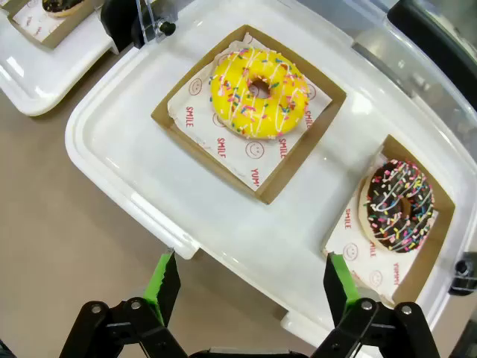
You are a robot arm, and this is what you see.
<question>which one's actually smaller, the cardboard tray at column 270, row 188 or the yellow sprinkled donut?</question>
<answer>yellow sprinkled donut</answer>
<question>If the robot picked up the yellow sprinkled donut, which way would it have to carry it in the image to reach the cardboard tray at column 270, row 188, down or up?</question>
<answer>down</answer>
